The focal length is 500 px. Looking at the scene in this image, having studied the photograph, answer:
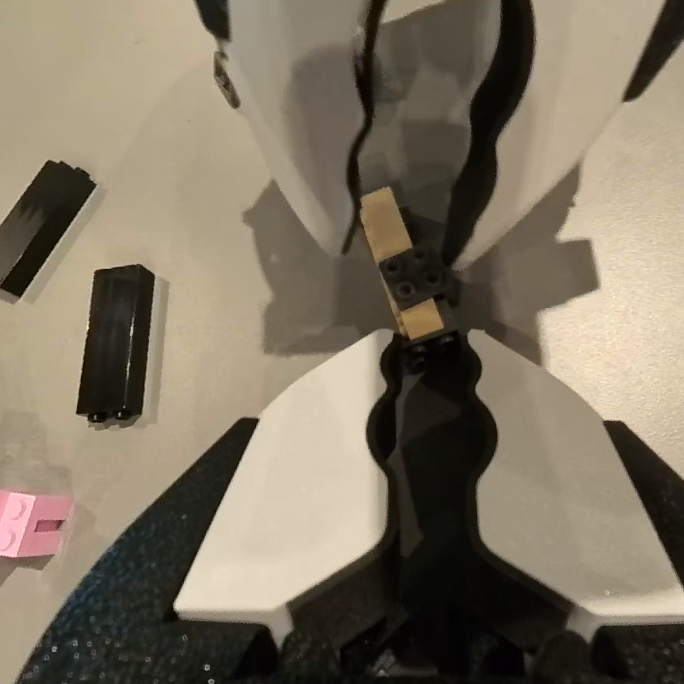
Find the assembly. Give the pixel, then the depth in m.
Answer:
(413,285), 0.135 m

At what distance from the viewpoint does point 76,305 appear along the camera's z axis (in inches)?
7.53

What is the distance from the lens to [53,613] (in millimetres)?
155

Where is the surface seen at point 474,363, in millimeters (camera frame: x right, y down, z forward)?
(31, 5, 110)

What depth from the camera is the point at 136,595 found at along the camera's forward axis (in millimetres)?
68

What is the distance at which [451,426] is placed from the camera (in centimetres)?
13.7

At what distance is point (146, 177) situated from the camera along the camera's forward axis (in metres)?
0.20

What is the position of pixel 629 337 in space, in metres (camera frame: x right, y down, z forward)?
(0.083, -0.001, 0.130)

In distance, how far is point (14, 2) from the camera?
0.26 metres

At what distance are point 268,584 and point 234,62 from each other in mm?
85

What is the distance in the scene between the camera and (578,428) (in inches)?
3.39

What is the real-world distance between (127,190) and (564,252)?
0.514 feet

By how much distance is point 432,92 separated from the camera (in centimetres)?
17.9

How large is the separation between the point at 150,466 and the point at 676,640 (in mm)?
146
